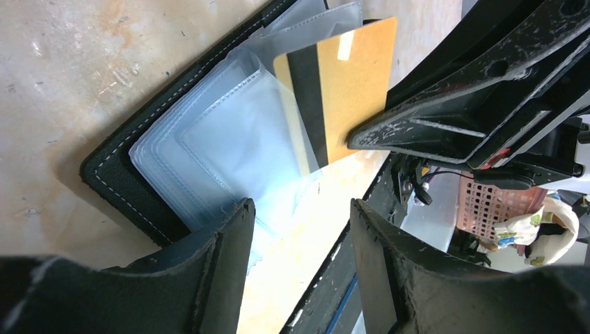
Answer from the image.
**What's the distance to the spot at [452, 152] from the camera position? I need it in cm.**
18.7 cm, roughly.

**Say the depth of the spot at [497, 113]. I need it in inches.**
I'd say 6.5 in.

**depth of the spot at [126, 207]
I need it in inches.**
4.1 in, roughly.

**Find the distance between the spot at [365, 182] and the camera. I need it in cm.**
Roughly 29.0 cm from the viewpoint.

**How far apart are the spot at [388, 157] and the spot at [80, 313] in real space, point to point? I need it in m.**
They're about 0.318 m apart.

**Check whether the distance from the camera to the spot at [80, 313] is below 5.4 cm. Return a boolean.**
true

